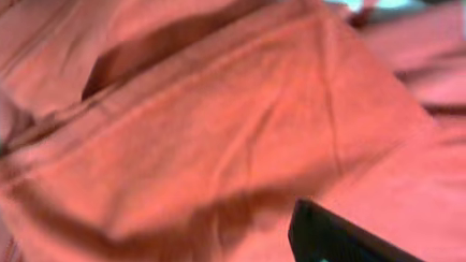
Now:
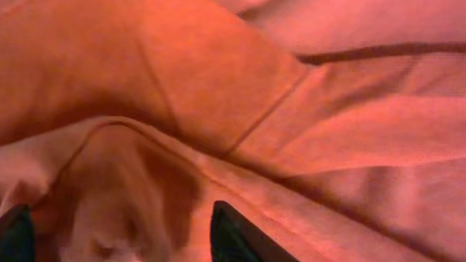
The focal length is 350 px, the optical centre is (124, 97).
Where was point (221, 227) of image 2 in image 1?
on the gripper
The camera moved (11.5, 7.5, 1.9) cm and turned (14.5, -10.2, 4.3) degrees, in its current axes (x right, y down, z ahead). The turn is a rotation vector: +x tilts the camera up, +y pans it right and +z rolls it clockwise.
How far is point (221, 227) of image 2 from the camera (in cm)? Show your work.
Same point in image 1: it moves with the camera, so can't triangulate
Depth ≈ 8.4 cm
